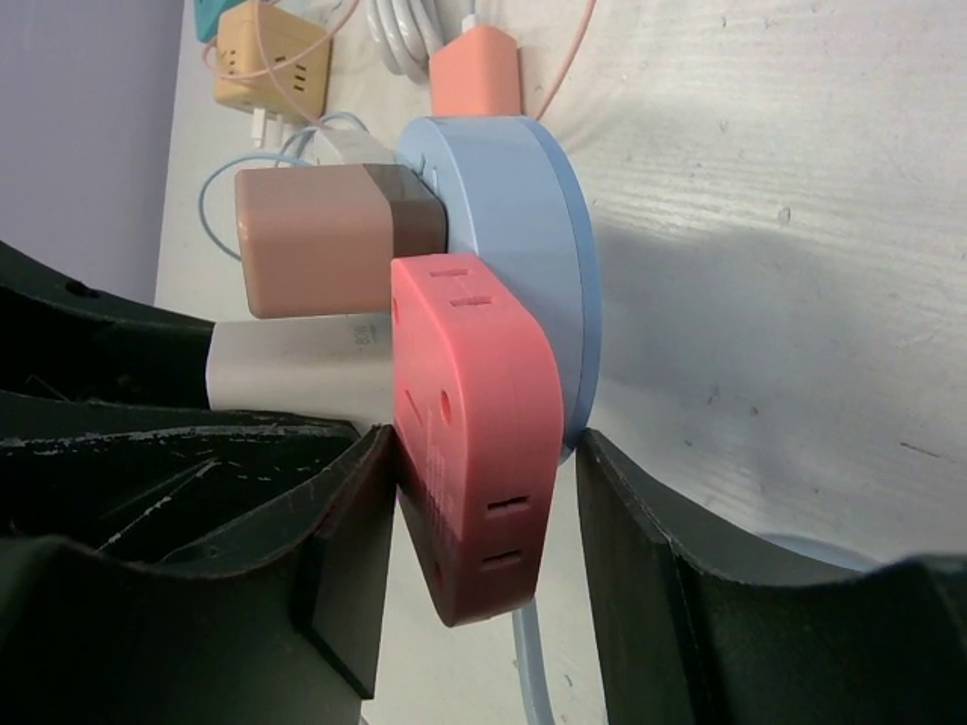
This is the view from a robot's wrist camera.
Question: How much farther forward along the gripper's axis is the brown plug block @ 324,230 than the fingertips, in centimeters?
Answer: 2.1cm

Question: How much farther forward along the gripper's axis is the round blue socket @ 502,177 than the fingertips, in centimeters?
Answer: 3.2cm

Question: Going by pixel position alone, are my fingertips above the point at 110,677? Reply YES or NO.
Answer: YES

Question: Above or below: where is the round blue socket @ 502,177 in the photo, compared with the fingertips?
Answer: above

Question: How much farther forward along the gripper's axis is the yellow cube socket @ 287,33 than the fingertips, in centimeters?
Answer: 31.5cm

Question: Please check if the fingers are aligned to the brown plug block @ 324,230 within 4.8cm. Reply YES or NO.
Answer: NO

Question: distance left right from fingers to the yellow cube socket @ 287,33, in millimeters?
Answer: 129mm to the left

